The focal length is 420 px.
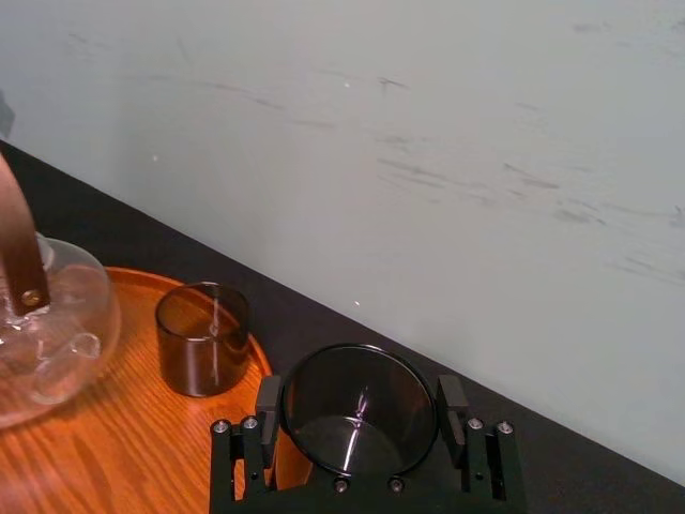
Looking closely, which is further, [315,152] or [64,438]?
[315,152]

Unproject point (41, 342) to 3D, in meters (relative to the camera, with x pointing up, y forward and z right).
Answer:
(-0.047, 0.250, -0.181)

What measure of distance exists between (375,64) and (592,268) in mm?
230

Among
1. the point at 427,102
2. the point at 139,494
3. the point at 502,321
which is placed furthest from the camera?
the point at 502,321

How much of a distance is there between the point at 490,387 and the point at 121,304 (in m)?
0.349

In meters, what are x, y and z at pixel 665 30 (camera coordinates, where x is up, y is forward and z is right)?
(0.137, 0.246, 0.188)

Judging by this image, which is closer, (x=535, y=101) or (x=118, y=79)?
(x=535, y=101)

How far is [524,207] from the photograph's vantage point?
31.9 cm

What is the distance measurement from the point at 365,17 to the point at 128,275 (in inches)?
12.34

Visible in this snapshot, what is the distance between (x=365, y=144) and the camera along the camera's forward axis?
0.366 m

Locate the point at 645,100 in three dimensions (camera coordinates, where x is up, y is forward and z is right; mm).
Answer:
(102, 261, 189)

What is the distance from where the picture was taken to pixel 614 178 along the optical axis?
0.284 metres

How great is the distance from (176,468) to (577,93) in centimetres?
35.6

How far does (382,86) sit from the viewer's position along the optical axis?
34.0cm

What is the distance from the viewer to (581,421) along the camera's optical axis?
35.9 centimetres

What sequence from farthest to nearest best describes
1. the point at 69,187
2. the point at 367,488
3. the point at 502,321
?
the point at 69,187, the point at 502,321, the point at 367,488

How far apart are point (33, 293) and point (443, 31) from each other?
12.45 inches

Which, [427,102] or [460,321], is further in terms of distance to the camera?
[460,321]

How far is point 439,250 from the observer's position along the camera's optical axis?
1.206 ft

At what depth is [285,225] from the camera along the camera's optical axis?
0.445 meters

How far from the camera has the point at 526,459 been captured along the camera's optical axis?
32.1cm

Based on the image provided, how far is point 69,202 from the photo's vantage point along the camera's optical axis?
0.546 m

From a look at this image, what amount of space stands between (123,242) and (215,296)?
222 millimetres
